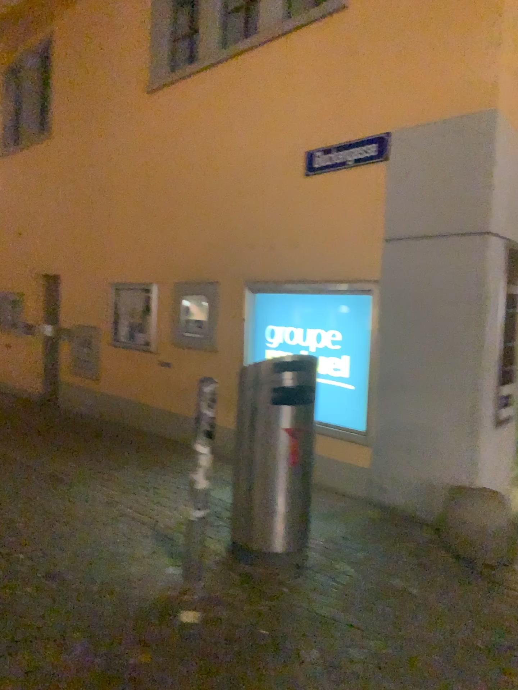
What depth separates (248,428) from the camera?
350cm

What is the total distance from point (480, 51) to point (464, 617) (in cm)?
351

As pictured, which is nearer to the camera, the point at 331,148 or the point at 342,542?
the point at 342,542

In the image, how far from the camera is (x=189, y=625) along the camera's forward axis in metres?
2.77

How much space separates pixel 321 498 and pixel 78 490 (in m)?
1.99

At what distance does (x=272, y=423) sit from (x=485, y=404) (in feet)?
5.07

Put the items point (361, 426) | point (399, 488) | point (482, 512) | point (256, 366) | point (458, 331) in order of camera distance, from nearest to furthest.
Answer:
point (256, 366) → point (482, 512) → point (458, 331) → point (399, 488) → point (361, 426)

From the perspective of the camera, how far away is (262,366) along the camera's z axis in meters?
3.41

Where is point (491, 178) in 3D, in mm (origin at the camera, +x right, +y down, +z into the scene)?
(1544, -1058, 3818)

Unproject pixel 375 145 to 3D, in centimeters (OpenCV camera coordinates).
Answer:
(91, -149, 447)

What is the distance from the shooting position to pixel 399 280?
4.34m

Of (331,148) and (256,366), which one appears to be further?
(331,148)

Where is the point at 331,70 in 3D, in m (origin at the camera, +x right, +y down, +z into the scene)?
(0.61, -2.21, 4.77)

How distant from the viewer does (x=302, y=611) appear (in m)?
2.95

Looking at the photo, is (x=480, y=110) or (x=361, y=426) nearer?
(x=480, y=110)

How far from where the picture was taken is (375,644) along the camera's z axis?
2.71 m

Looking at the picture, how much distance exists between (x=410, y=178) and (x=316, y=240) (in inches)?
38.8

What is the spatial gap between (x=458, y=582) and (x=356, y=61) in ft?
12.6

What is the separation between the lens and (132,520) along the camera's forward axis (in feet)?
13.5

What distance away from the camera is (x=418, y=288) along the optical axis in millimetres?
4215

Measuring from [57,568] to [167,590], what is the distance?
0.71m

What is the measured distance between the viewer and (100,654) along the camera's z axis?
253 cm

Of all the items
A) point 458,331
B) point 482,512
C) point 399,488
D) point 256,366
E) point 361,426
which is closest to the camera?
point 256,366
